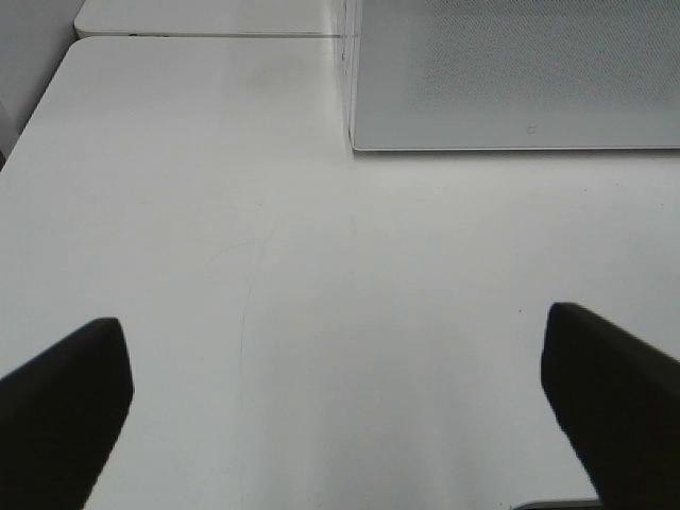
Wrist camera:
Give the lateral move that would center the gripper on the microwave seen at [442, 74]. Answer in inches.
From here, 3.9 inches to the right.

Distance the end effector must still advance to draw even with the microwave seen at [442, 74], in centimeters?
38.9 centimeters forward.

